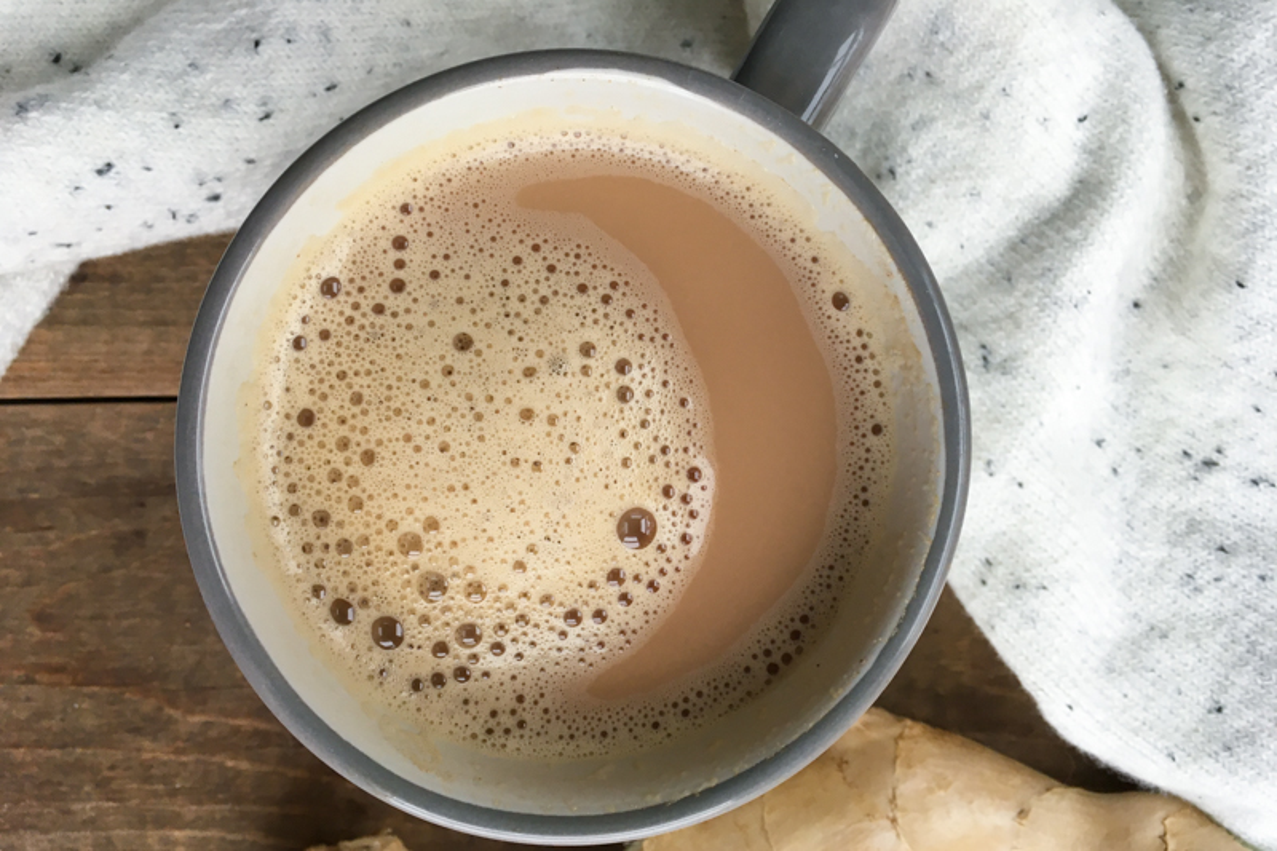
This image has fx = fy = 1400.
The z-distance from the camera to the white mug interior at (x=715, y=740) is 6.8 inches.
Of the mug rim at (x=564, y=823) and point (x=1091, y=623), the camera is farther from point (x=1091, y=623).
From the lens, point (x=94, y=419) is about 8.0 inches away.
